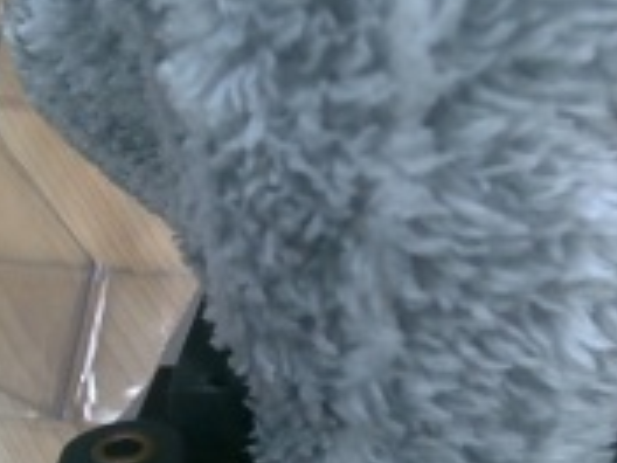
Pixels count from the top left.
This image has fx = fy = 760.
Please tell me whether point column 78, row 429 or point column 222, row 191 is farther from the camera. Point column 78, row 429
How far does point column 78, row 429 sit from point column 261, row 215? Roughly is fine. About 0.16 m
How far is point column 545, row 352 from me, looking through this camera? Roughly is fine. About 0.07 m
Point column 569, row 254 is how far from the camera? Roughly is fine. About 0.06 m
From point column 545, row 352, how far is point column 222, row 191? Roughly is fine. About 0.03 m
